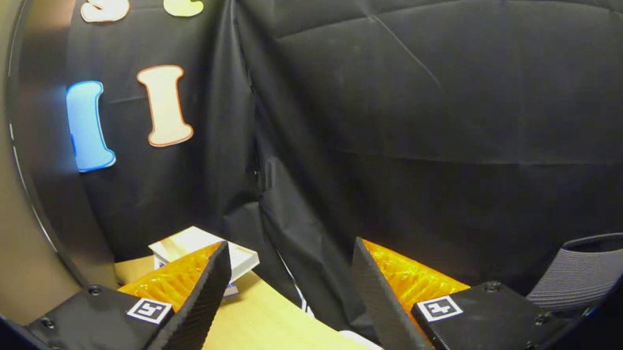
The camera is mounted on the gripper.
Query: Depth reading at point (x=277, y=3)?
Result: Approx. 61.1 centimeters.
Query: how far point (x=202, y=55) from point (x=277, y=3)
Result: Approx. 36.9 centimeters.
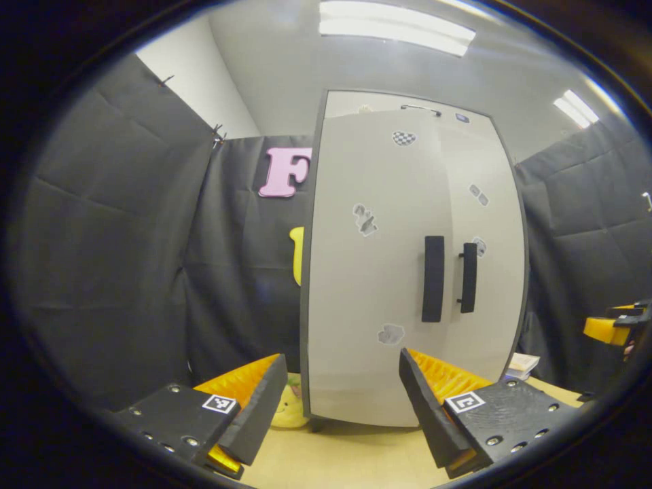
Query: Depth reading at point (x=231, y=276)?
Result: Approx. 87.3 centimeters.
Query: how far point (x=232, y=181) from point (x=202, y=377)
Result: Approx. 111.8 centimeters.
